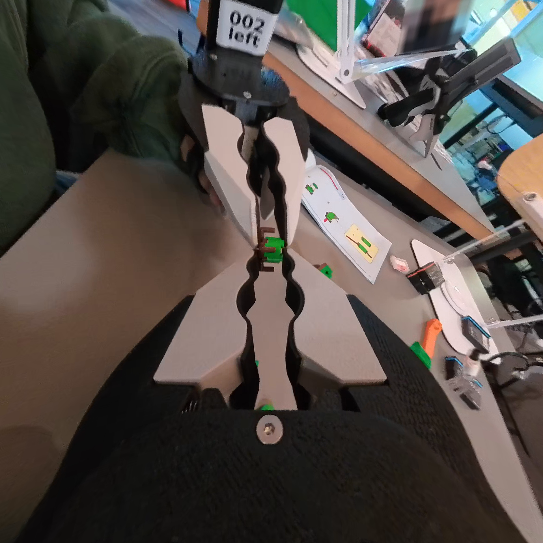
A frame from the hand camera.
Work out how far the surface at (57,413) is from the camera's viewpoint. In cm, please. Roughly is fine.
Roughly 12 centimetres from the viewpoint.

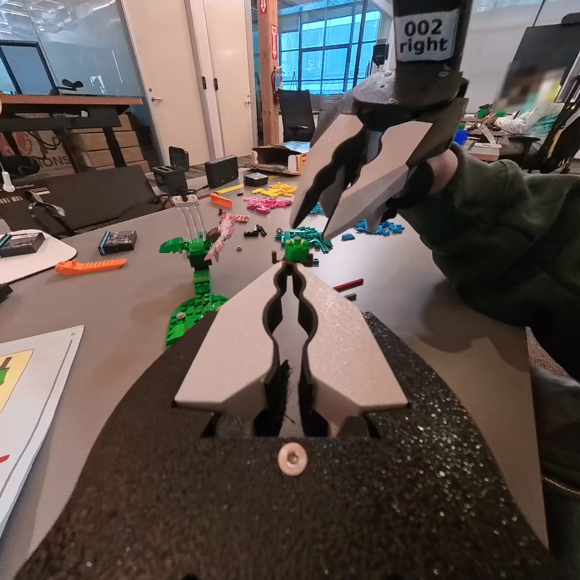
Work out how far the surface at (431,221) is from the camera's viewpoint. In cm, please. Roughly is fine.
Roughly 24 centimetres from the viewpoint.

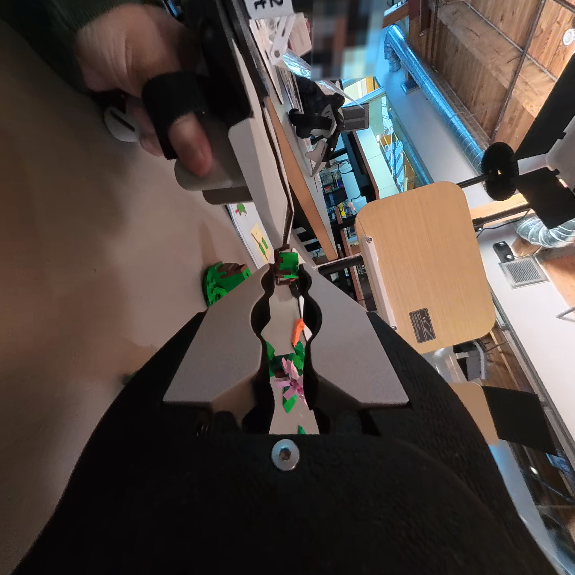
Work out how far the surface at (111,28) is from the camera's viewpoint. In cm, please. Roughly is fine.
Roughly 12 centimetres from the viewpoint.

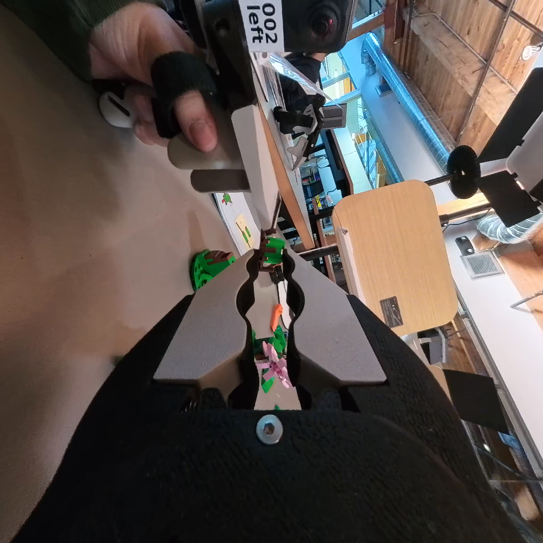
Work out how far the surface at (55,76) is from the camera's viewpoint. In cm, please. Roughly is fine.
Roughly 14 centimetres from the viewpoint.

